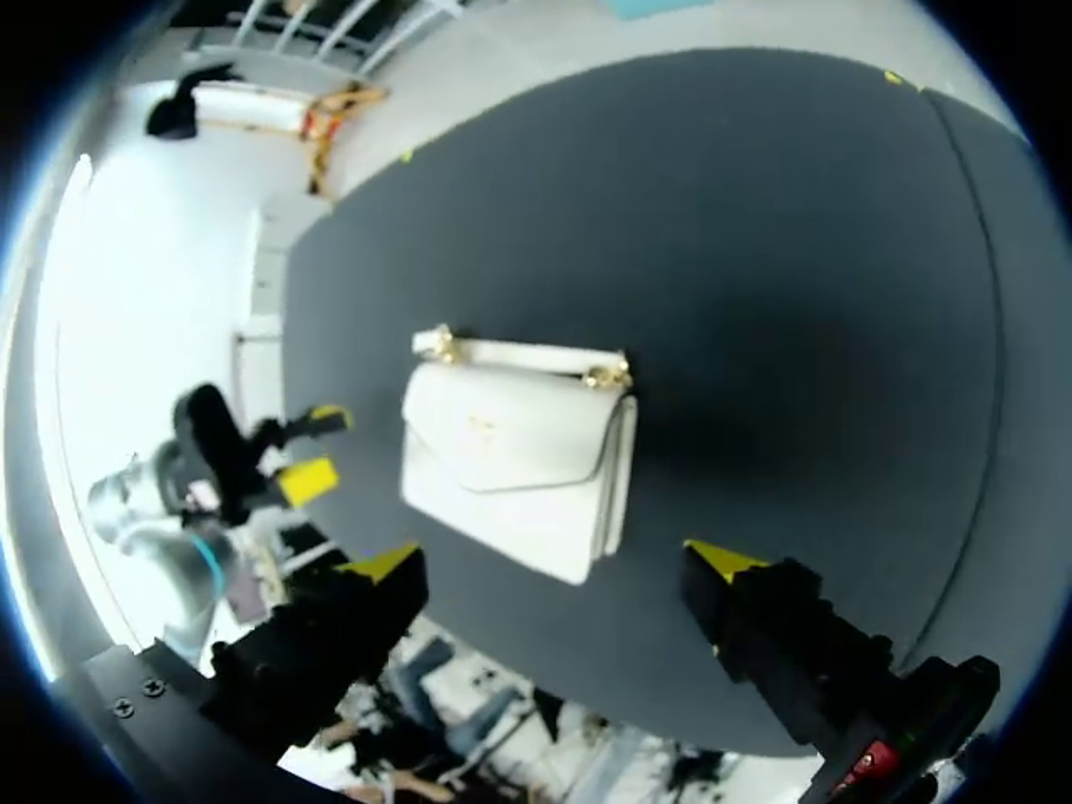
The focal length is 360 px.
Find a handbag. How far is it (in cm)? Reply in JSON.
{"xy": [520, 427], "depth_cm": 24.0}
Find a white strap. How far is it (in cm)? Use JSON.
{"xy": [499, 352], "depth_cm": 30.8}
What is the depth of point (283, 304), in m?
0.680
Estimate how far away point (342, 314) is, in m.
0.483
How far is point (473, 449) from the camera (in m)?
0.264
